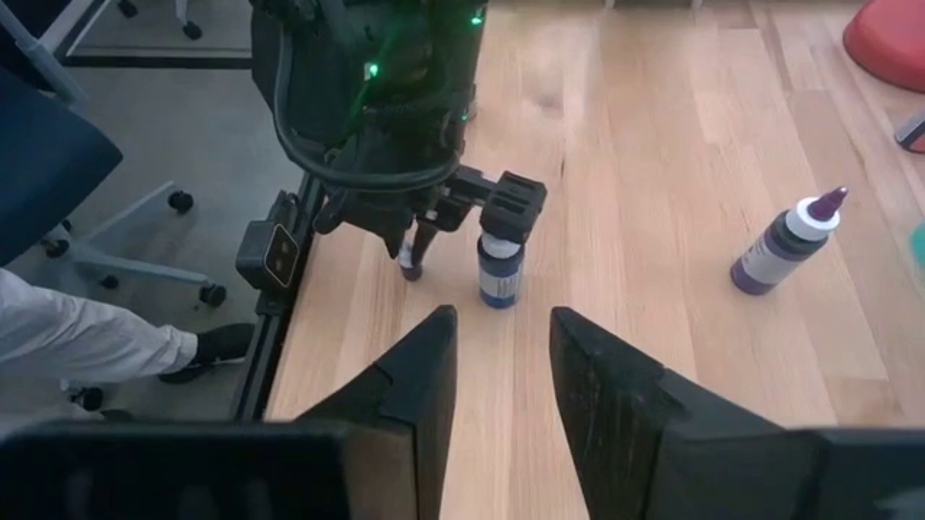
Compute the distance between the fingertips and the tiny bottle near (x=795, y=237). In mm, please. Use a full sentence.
The distance from the fingertips to the tiny bottle near (x=795, y=237) is 316 millimetres.

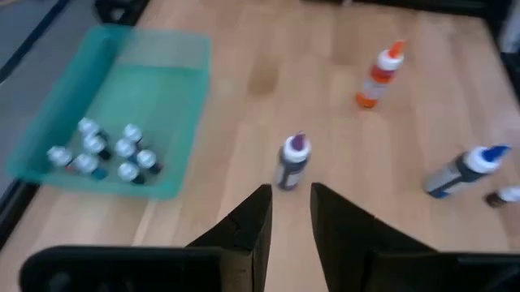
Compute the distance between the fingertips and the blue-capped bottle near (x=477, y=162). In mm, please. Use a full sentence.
The distance from the fingertips to the blue-capped bottle near (x=477, y=162) is 296 millimetres.

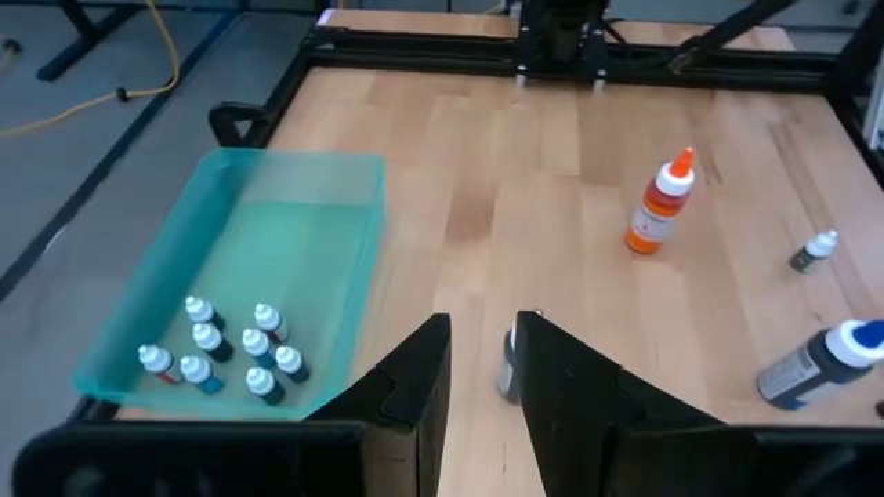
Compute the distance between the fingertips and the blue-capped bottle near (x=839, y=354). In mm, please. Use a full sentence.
The distance from the fingertips to the blue-capped bottle near (x=839, y=354) is 312 millimetres.

